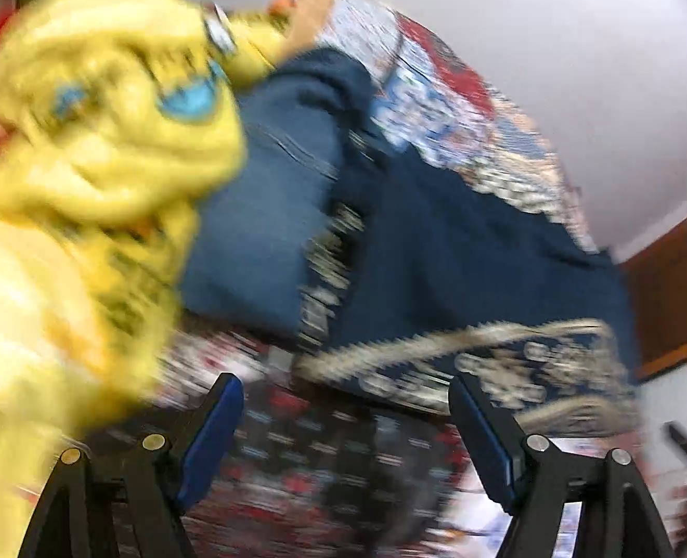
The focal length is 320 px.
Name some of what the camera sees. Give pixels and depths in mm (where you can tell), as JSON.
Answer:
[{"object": "crumpled yellow garment", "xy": [75, 178]}, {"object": "lighter blue folded garment", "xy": [267, 209], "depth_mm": 200}]

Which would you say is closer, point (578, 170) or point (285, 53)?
point (285, 53)

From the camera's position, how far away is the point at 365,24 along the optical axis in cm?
31.9

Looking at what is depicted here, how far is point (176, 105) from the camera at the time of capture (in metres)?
0.150

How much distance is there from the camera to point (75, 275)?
0.393 feet

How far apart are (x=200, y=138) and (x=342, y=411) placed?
0.601ft

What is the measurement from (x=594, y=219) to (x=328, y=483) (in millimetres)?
2100

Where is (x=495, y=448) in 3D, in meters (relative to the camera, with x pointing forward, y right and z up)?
(0.066, 0.039, -0.043)

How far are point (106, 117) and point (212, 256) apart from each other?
0.110 m

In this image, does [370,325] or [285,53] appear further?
[285,53]

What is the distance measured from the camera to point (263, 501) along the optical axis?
0.132 m

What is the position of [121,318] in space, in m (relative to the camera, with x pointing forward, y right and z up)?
(0.141, -0.121, -0.020)

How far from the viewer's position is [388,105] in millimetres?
343

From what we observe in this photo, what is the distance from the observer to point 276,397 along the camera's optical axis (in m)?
0.173

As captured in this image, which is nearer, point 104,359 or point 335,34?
point 104,359

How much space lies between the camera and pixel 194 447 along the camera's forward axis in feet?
0.212

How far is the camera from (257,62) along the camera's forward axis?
0.245 meters

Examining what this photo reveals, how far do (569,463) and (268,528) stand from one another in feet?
0.473
